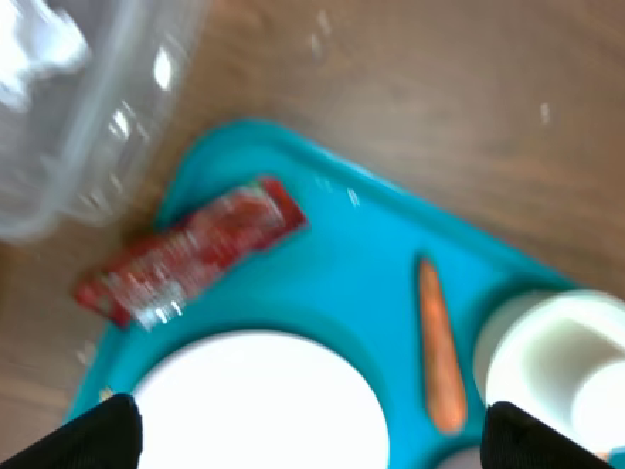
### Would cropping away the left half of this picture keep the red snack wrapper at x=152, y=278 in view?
no

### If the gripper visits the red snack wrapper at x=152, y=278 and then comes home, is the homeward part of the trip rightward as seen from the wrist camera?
yes

